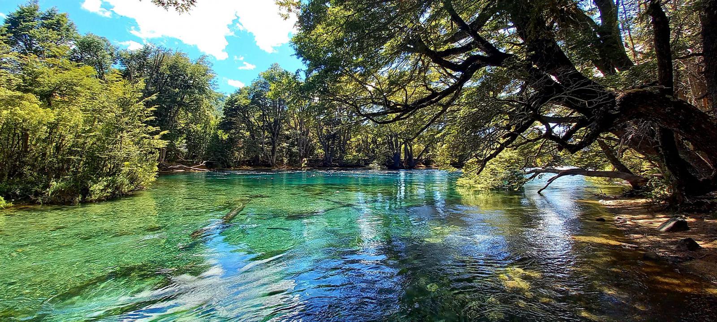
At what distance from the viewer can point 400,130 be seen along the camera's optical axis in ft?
29.2

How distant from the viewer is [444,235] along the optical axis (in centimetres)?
676

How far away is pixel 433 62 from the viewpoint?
620 centimetres

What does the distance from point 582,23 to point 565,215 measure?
6.34m

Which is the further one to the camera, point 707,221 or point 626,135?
point 707,221

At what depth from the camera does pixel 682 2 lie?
4.99 m

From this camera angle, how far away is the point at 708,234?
556 centimetres

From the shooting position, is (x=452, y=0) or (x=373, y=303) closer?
(x=373, y=303)

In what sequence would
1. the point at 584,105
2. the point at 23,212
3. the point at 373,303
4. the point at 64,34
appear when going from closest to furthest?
the point at 373,303, the point at 584,105, the point at 23,212, the point at 64,34

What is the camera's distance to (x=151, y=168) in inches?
559

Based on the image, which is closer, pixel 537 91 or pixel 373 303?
pixel 373 303

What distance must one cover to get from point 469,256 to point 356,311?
2897 mm

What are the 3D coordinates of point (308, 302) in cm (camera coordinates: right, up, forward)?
(-66, -189, 359)

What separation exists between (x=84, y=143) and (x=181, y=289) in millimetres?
10531

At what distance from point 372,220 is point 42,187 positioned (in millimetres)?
11800

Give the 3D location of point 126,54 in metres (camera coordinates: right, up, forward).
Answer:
(-30.05, 13.80, 34.78)

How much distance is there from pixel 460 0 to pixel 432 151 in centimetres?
991

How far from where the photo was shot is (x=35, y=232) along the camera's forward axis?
6430 mm

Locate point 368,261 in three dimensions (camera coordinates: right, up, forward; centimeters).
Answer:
(19, -190, 509)

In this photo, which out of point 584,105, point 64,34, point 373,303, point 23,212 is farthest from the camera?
point 64,34

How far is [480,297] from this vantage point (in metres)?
3.62

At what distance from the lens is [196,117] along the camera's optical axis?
3812 cm

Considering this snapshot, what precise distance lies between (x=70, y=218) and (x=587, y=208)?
17127 mm
